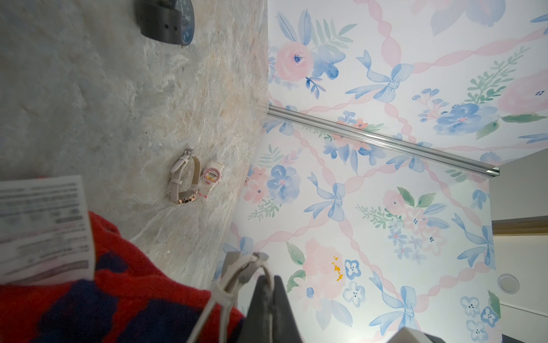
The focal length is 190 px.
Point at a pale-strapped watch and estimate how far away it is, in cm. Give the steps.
Pixel: (185, 197)
Opposite edges: (182, 203), (188, 149)
Size in the image = √((188 − 182)² + (203 − 149)²) = 54 px
True size ≈ 7.0 cm
Depth = focal length × true size ÷ size in the image = 190 × 7.0 ÷ 54 = 24.6 cm
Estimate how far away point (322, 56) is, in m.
0.542
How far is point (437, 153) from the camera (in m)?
0.762
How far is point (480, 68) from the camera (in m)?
0.464
